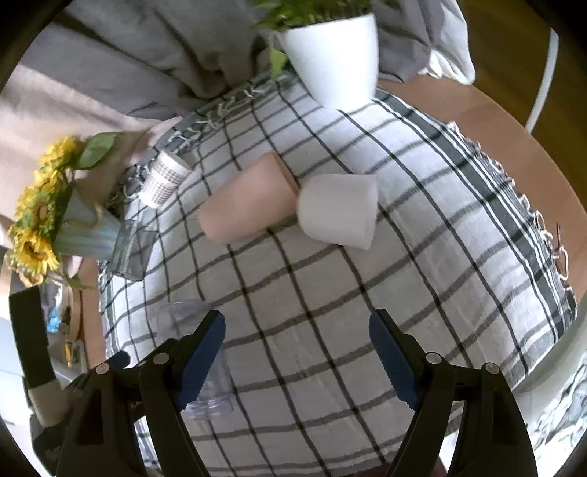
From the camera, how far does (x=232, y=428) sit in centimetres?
19.9

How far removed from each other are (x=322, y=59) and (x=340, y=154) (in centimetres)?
13.6

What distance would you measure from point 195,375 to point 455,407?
0.227 m

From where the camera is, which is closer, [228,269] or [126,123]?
[228,269]

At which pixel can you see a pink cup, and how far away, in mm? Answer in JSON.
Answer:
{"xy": [246, 202], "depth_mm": 218}

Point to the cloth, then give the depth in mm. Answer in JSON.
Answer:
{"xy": [330, 312], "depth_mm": 214}

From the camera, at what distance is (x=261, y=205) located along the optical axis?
21.8 centimetres

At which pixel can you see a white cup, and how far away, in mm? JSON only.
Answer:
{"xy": [339, 211], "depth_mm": 182}

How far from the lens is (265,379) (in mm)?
210

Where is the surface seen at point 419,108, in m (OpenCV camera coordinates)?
(0.192, -0.226, 0.264)

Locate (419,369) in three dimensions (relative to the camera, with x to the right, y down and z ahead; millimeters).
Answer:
(44, 42, 65)

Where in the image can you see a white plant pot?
[334, 55]

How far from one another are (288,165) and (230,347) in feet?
0.794

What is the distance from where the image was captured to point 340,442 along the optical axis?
163 millimetres

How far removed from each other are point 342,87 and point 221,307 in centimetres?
34.0

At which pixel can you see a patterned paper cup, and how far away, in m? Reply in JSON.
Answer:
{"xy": [163, 180], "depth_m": 0.320}

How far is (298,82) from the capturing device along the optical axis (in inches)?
13.80

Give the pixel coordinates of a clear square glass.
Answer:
(130, 253)

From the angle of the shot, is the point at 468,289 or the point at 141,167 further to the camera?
the point at 141,167

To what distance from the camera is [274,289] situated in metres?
0.240

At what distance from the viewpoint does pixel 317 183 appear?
0.196 meters

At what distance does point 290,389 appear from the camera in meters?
0.199
